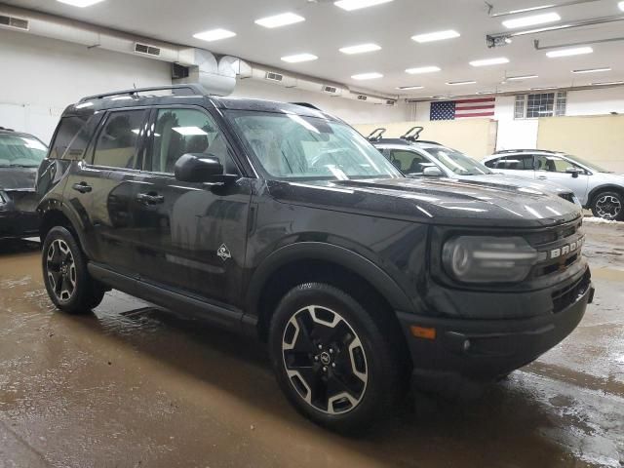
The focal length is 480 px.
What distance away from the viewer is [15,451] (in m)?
2.19

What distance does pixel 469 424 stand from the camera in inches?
98.9

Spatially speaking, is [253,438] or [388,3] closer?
[253,438]

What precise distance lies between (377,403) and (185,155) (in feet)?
5.29

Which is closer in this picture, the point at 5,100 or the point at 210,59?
the point at 5,100

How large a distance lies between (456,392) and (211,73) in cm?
1428

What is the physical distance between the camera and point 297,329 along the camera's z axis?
237cm

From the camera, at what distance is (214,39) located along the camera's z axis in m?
13.1

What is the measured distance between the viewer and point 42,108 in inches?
477

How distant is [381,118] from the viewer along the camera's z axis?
83.3 feet

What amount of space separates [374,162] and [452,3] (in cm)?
833

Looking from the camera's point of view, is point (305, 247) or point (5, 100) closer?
point (305, 247)

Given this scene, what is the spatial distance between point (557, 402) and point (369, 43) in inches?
493

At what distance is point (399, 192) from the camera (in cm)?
229

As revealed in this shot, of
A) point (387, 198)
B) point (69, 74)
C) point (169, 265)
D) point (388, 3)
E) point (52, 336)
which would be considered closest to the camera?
point (387, 198)

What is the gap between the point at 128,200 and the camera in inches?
128

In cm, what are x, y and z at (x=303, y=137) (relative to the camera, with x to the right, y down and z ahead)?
(-5, -62, 309)

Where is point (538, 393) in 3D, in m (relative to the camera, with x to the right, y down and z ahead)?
(1.36, 0.96, 2.87)

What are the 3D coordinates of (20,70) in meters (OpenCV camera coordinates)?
(-7.06, -3.96, 11.60)

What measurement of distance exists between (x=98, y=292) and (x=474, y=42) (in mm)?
12557

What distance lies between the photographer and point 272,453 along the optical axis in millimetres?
2215

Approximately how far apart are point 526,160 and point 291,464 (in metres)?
11.5

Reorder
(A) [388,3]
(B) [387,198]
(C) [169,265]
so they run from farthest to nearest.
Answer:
(A) [388,3]
(C) [169,265]
(B) [387,198]
